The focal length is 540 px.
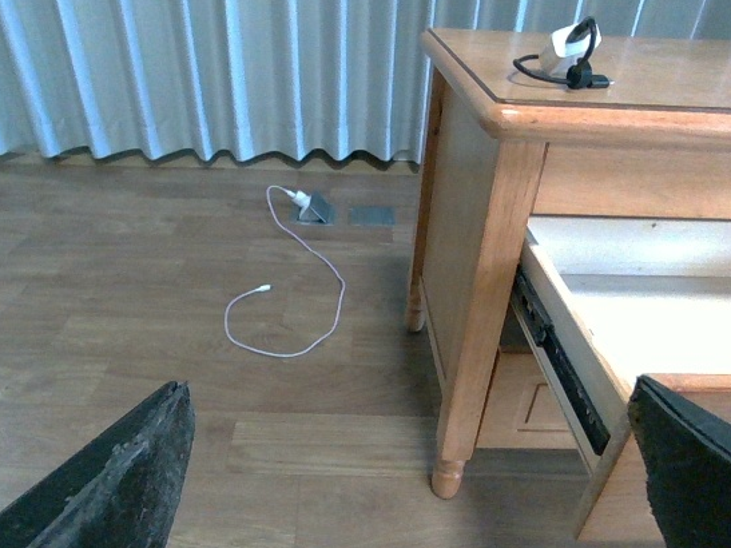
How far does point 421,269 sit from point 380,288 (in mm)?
237

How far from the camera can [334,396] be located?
862 millimetres

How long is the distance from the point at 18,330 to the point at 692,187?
1082mm

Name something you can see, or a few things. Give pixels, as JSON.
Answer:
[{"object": "thin white cable", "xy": [265, 288]}]

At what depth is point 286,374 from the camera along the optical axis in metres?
0.90

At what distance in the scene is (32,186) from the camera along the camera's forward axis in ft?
5.16

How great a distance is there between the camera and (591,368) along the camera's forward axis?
1.185ft

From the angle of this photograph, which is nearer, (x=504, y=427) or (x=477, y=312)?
(x=477, y=312)

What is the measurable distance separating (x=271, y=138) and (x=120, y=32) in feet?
1.69

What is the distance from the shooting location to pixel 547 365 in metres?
0.43

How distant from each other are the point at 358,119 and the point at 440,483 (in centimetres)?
131.4

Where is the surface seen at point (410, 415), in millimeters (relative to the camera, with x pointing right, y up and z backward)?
(71, -221, -830)

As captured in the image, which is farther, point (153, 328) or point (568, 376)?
point (153, 328)

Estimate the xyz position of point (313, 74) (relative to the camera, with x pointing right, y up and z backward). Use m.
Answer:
(-0.159, 0.606, -1.638)

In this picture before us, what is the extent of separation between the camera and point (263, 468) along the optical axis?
73.3 centimetres

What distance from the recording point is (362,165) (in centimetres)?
182.7

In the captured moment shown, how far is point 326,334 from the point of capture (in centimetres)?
100.3

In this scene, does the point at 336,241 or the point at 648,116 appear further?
the point at 336,241
